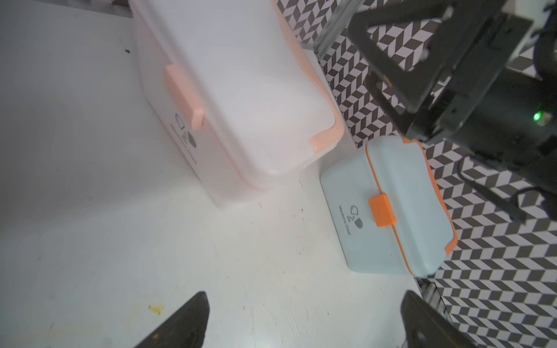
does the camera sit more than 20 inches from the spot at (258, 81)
no
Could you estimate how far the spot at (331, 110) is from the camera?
8.9 inches
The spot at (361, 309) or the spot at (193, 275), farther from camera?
the spot at (361, 309)
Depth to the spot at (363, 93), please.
21.2 inches
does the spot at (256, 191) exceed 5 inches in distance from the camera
yes
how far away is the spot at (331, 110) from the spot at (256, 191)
4.9 inches
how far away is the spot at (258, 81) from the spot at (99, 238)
9.1 inches
